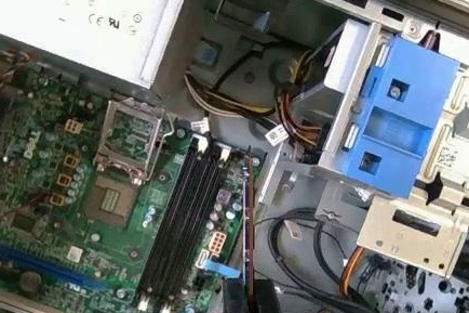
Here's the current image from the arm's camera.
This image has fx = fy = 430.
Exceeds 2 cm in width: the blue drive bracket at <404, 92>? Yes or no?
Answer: Yes.
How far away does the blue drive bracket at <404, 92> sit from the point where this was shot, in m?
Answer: 0.237 m.
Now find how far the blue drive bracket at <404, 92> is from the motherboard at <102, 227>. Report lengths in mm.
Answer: 277 mm.
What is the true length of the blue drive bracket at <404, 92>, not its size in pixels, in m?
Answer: 0.081 m.
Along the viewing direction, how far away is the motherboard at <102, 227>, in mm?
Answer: 390 mm.
